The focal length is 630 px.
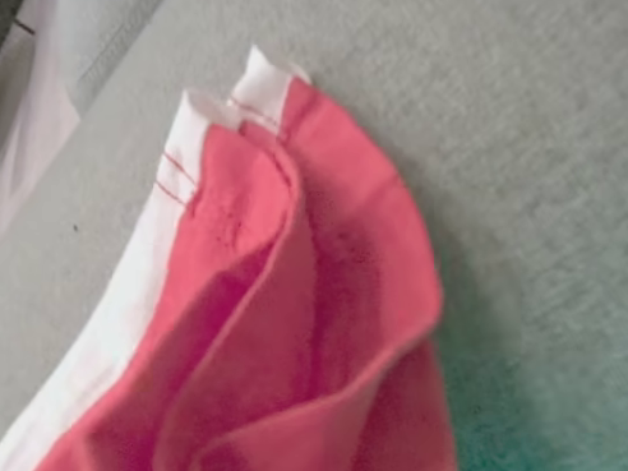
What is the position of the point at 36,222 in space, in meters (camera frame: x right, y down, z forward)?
(-0.157, -0.007, 0.357)

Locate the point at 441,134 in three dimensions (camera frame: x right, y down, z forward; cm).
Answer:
(2.7, -2.1, 14.3)

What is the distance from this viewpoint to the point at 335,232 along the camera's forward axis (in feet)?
0.432

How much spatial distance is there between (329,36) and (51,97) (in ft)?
6.350

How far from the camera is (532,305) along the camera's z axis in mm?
112

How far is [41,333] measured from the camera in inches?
10.83

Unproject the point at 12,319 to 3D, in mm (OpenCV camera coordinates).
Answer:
(-156, 43, 320)

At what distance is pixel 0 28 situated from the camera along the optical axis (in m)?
2.637

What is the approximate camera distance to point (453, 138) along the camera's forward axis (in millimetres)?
140

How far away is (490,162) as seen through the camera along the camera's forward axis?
0.131 m

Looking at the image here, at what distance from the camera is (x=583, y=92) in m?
0.122

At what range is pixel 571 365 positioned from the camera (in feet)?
0.340

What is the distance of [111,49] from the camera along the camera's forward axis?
50.8 centimetres

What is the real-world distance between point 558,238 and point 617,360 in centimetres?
2.4

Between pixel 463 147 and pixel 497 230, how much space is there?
0.022 meters

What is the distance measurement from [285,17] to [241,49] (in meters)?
0.022
